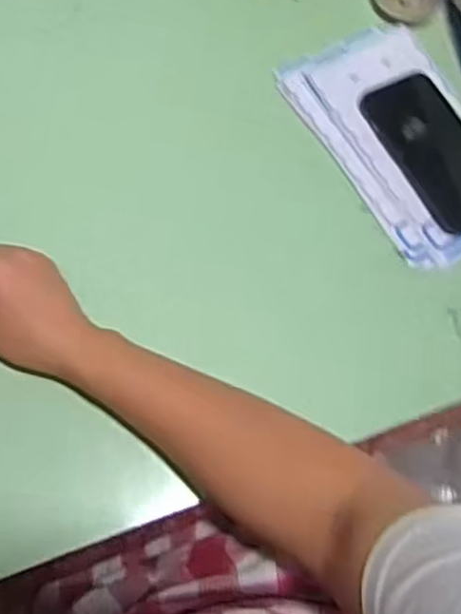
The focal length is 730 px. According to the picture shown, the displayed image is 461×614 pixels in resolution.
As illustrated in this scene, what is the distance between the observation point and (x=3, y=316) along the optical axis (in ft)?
1.669

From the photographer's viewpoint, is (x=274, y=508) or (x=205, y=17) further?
(x=205, y=17)

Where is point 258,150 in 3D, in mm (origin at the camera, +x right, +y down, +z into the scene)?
(24, -135, 614)

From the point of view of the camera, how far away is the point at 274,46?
0.652 meters

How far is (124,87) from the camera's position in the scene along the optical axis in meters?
0.612

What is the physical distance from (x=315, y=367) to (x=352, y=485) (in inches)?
5.79

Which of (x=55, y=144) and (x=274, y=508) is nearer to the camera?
(x=274, y=508)

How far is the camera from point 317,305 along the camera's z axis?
60.1cm

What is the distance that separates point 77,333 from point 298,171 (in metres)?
0.233

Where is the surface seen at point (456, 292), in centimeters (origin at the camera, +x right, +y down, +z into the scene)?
(17.9, -1.6, 60.3)

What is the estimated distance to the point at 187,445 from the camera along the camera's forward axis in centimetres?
49.7

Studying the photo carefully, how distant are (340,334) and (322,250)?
0.068 metres

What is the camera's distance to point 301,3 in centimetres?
67.0

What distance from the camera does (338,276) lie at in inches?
23.82

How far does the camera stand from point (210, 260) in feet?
1.980

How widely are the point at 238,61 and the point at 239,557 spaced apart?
1.320 feet

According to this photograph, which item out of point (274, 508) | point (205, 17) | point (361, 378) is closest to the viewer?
point (274, 508)

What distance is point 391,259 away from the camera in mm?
608

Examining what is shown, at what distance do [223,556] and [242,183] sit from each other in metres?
0.280

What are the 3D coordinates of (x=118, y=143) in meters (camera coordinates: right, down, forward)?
(-0.095, -0.140, 0.601)

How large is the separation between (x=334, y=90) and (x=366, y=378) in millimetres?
250

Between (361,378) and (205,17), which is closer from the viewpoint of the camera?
(361,378)

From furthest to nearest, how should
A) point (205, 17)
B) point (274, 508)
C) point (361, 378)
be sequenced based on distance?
point (205, 17) → point (361, 378) → point (274, 508)
